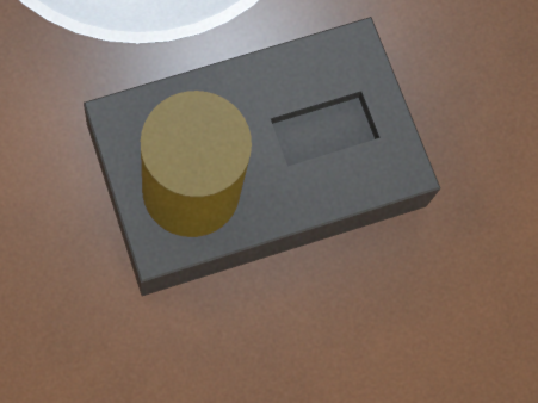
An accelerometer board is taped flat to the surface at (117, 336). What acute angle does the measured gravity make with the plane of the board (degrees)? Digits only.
90

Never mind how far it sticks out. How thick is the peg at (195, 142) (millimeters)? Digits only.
25

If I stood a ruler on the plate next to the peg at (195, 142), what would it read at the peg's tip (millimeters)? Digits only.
38

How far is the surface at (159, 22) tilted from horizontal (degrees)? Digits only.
48

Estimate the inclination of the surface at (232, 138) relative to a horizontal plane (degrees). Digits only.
0

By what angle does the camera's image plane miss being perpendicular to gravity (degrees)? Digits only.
16

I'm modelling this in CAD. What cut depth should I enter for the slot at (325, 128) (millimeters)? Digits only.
5

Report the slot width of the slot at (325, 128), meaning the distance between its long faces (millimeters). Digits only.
14

